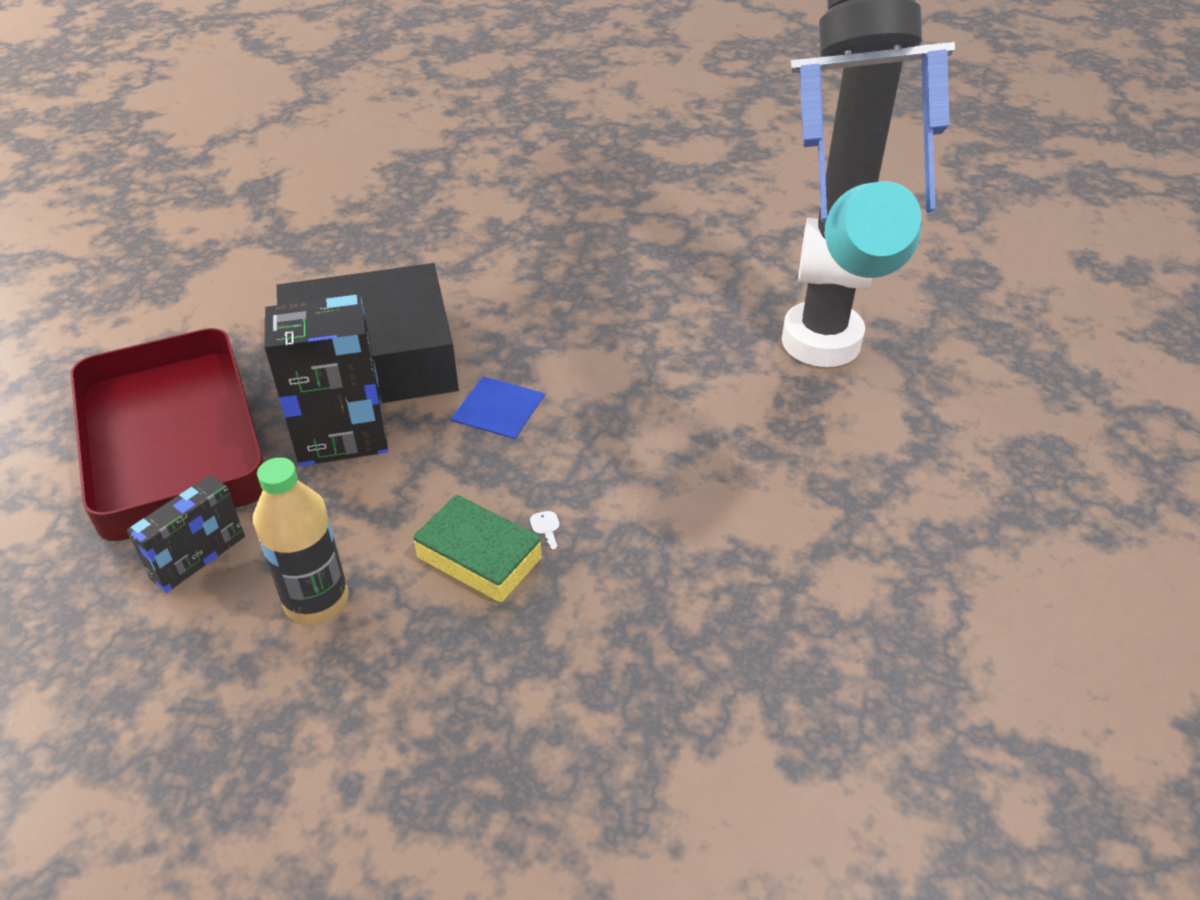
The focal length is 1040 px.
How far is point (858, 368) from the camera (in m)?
1.22
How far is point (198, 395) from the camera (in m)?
1.18
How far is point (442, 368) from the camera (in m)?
1.16
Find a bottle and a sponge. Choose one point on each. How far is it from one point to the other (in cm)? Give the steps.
Bottle: at (298, 545), depth: about 88.5 cm
Sponge: at (478, 547), depth: about 98.3 cm
Gap across the image: about 14.2 cm
Depth gap = 98.3 - 88.5 = 9.8 cm
Distance = sqrt(gap across the image^2 + depth gap^2) = sqrt(14.2^2 + 9.8^2) = 17.3 cm
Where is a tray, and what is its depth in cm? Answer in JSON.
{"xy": [161, 427], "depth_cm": 114.5}
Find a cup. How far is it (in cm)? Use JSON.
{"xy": [873, 229], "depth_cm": 73.0}
